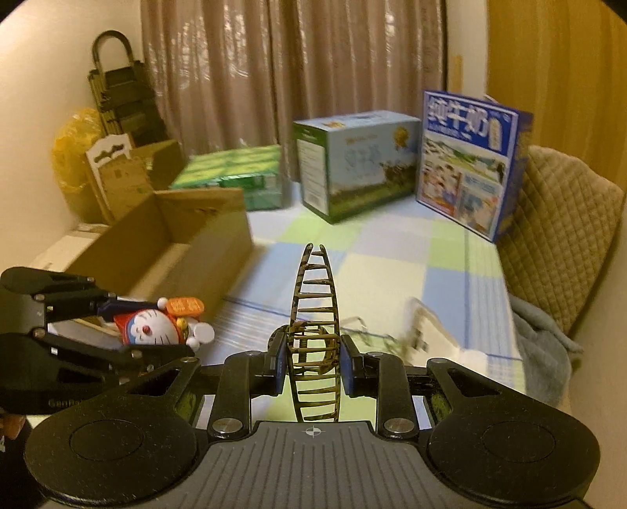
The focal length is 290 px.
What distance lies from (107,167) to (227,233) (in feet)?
4.001

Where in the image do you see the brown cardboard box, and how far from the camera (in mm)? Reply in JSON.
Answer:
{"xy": [164, 251], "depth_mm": 576}

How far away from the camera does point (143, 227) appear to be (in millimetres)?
507

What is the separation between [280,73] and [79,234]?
1.433 m

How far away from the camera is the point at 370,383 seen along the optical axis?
3.68 inches

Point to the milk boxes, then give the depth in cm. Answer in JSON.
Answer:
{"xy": [356, 161], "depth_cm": 56.1}

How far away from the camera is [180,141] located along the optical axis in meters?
1.770

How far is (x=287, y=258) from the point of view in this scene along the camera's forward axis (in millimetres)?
535

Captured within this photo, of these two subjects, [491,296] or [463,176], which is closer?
[491,296]

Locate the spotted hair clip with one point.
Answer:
(315, 333)

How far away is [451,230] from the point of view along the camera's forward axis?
1.892ft

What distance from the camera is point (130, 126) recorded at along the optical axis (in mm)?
1500

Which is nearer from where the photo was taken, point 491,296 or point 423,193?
point 491,296

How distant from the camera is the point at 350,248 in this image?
548mm

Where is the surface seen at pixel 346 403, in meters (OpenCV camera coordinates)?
(0.037, 0.151, 0.308)

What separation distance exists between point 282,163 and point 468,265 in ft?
1.697

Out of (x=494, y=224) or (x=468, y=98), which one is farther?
(x=494, y=224)

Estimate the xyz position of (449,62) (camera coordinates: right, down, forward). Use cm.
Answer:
(61.9, -94.8, 97.6)

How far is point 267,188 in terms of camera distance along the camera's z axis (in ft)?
2.117

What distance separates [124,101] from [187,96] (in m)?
0.449
